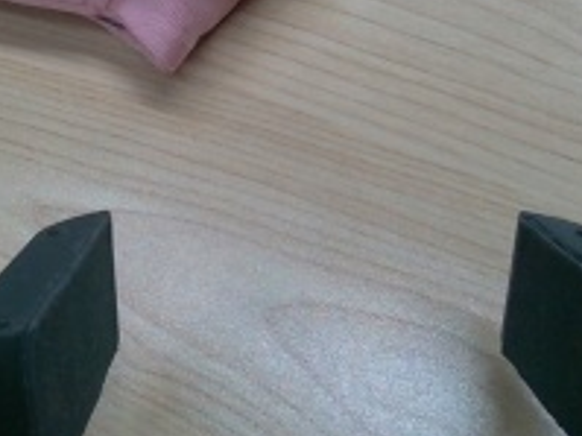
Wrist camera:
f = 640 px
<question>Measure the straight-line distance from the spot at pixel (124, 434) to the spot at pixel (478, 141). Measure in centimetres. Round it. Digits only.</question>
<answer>9</answer>
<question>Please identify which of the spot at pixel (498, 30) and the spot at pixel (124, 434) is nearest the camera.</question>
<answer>spot at pixel (124, 434)</answer>
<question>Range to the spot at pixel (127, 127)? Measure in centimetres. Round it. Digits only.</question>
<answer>15</answer>
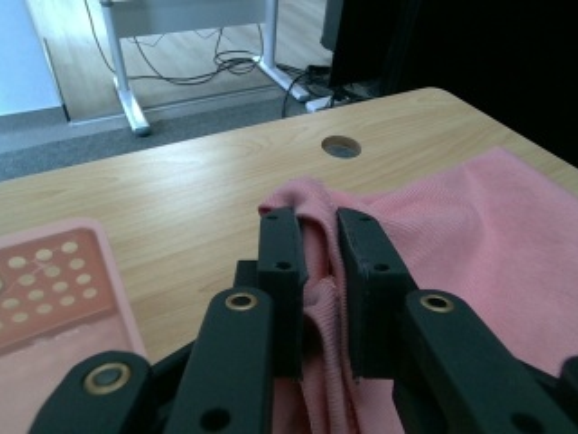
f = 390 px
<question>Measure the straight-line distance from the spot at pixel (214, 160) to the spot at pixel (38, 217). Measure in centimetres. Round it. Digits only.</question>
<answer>18</answer>
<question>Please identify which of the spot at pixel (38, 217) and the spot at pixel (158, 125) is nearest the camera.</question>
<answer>spot at pixel (38, 217)</answer>
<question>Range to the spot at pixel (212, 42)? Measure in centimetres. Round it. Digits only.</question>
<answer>230</answer>
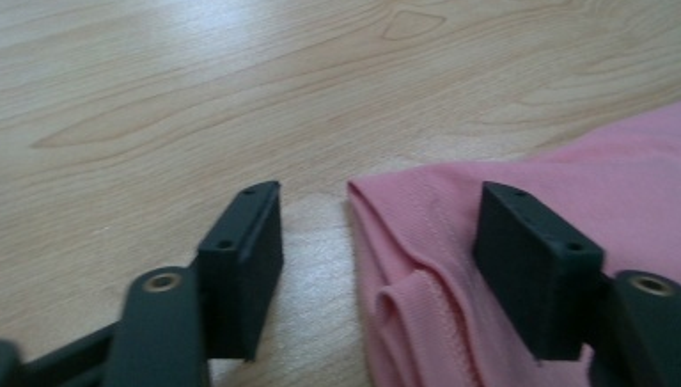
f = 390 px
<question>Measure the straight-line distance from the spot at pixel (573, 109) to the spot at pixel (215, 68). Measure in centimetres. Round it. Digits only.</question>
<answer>13</answer>
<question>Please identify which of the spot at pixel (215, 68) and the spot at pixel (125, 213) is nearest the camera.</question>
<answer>spot at pixel (125, 213)</answer>
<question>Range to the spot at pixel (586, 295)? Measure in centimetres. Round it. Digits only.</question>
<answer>6</answer>
